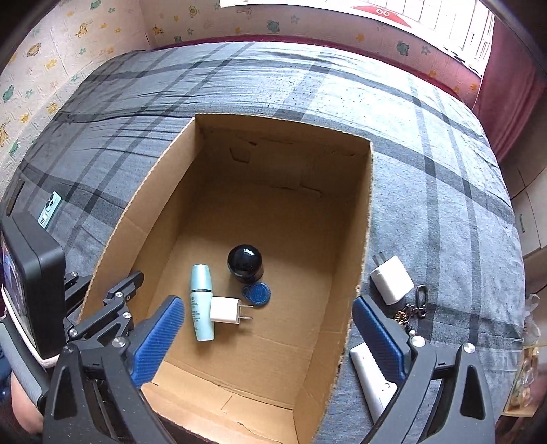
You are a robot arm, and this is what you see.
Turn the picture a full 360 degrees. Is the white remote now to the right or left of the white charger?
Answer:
right
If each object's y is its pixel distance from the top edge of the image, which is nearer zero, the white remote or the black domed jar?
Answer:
the black domed jar
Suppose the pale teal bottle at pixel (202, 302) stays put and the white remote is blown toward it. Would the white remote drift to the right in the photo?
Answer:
no
